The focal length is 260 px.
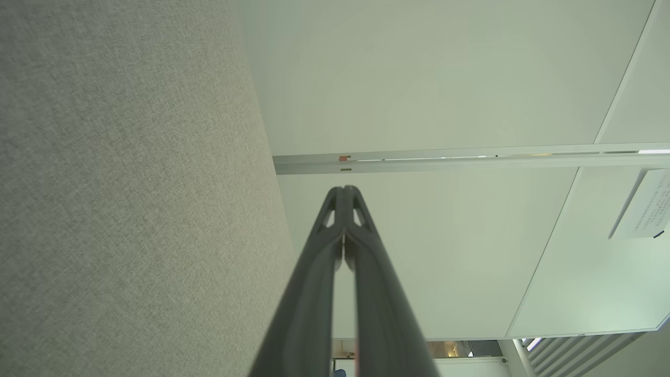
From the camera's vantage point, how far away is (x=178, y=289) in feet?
0.701

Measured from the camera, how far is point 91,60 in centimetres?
14.3

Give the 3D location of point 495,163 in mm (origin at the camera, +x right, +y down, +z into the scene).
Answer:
(404, -43, 638)

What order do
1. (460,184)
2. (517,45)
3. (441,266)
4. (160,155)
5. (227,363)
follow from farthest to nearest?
(441,266) → (460,184) → (517,45) → (227,363) → (160,155)

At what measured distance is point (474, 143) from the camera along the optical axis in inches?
23.59

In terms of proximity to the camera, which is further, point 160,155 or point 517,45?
point 517,45

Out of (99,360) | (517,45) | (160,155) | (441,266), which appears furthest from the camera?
(441,266)

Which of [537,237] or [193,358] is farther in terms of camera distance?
[537,237]

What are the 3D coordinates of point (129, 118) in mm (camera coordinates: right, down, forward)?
(-139, -42, 169)

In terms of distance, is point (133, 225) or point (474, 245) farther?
point (474, 245)

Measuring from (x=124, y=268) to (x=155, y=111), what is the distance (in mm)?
114

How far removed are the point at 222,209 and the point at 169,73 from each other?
0.465ft

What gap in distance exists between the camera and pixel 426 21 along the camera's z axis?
1.625 ft

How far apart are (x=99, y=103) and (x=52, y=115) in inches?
1.10

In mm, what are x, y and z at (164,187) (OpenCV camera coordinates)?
(-134, 5, 199)

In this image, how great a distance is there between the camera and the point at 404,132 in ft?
1.934

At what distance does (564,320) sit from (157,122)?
1415mm

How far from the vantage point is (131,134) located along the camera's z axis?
0.559 feet

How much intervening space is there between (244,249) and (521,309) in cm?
109.9

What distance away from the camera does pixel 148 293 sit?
0.185 meters

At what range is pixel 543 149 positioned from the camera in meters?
0.609

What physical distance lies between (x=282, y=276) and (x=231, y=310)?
0.197m

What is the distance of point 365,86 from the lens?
21.62 inches
